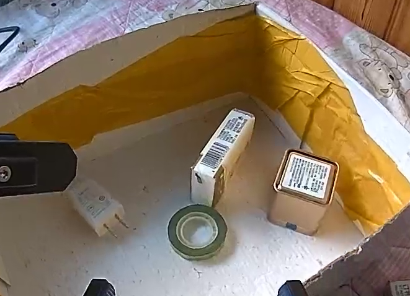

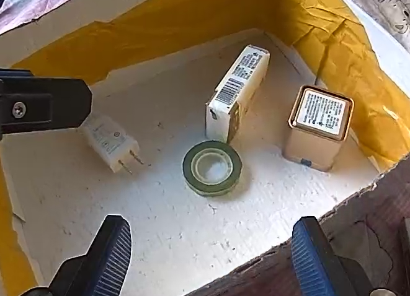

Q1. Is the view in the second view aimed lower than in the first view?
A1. yes

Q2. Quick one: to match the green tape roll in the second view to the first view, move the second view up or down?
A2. down

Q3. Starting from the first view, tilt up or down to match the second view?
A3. down

